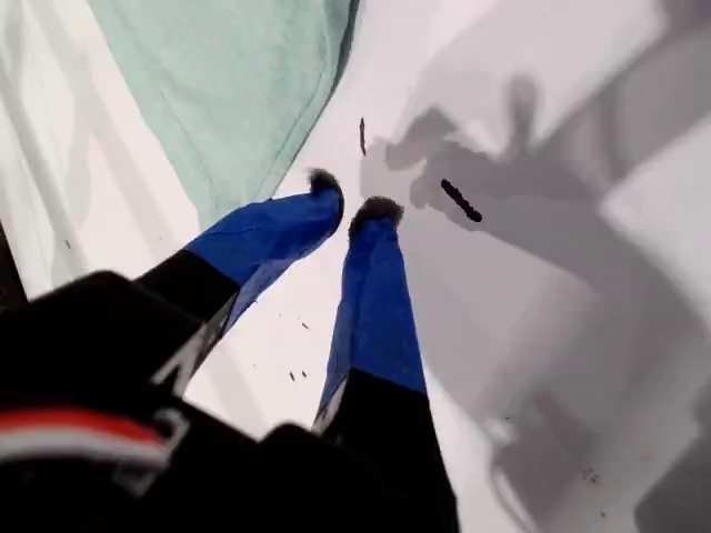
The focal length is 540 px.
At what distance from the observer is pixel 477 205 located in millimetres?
178

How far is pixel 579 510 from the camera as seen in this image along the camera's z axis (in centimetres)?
18.1

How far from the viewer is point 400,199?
201 millimetres

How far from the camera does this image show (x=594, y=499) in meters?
0.176

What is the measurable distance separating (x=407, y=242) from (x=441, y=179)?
3.0 cm

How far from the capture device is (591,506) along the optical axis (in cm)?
17.7

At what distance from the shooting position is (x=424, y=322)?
210 mm

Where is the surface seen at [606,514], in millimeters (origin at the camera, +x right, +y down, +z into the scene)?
(80, 79, 174)

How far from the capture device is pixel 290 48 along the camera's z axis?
0.221 meters

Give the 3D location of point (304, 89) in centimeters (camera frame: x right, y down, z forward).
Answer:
(-1.9, -7.3, 22.3)

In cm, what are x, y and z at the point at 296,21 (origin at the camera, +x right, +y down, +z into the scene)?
(-2.2, -9.6, 21.4)

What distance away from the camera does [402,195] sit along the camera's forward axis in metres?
0.200

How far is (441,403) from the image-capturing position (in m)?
0.216
